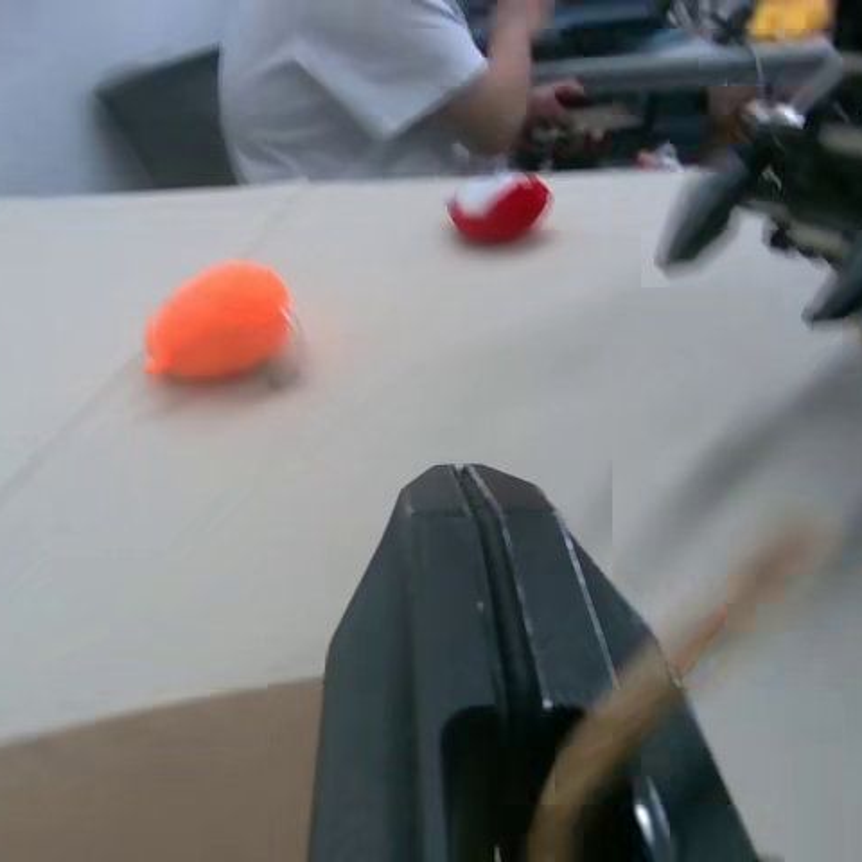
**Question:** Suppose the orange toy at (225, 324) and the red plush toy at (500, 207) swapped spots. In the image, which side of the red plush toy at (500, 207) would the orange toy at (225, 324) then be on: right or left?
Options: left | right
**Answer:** right

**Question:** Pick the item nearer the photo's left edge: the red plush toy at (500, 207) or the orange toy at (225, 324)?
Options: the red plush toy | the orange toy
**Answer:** the orange toy

